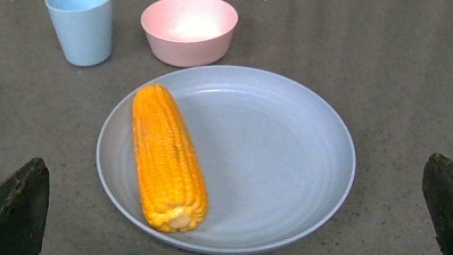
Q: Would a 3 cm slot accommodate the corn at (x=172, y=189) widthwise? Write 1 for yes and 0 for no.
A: 0
